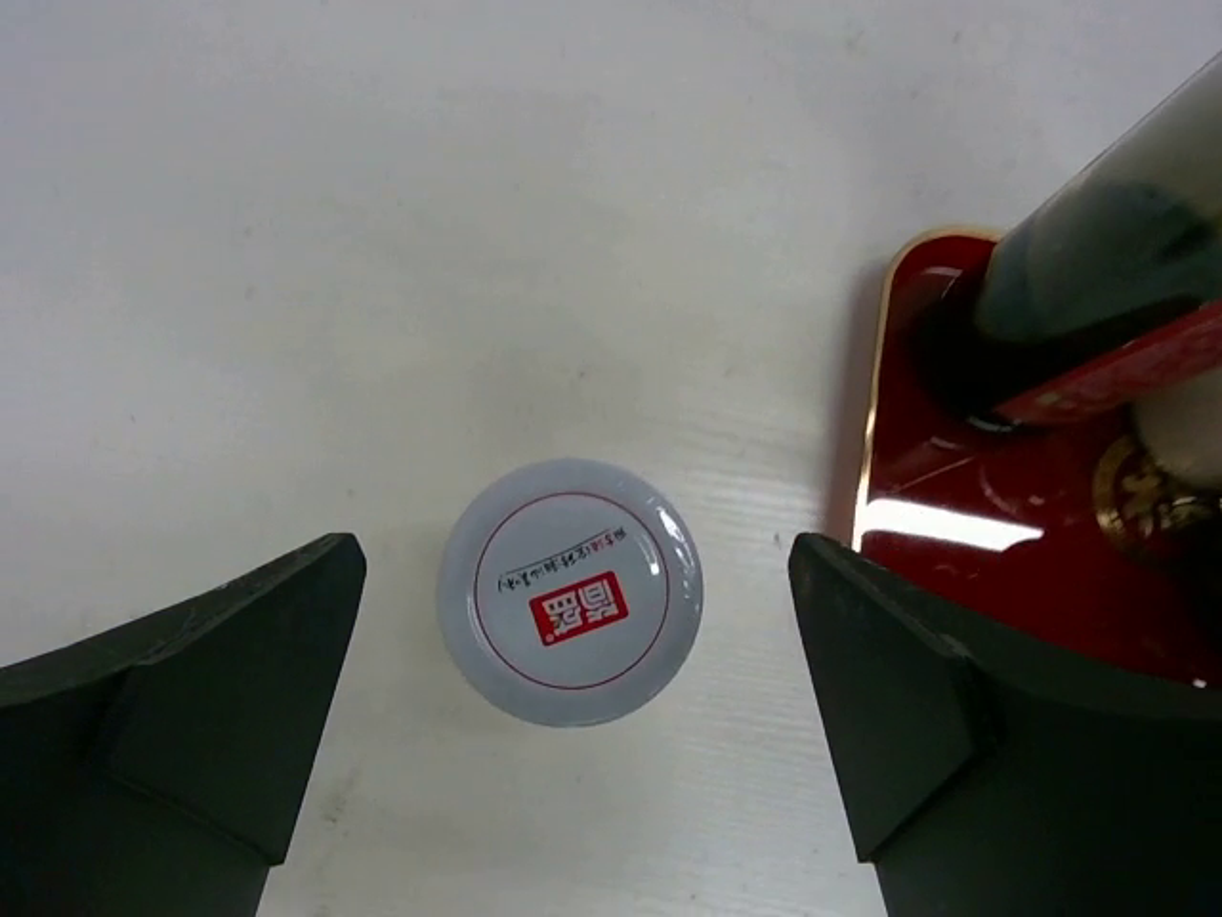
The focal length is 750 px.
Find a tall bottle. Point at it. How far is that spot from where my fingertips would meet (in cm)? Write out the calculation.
Where the fingertips would meet: at (573, 552), depth: about 14.9 cm
Tall bottle: at (1093, 310), depth: about 19.2 cm
Ahead = object depth - fingertip depth = 19.2 - 14.9 = 4.3 cm
Right of the fingertips: about 13.4 cm
Down from the fingertips: about -5.8 cm
Distance = sqrt(ahead^2 + right^2 + down^2) = sqrt(4.3^2 + 13.4^2 + (-5.8)^2) = 15.2 cm
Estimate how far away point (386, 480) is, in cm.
26.9
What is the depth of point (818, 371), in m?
0.279
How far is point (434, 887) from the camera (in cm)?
24.6
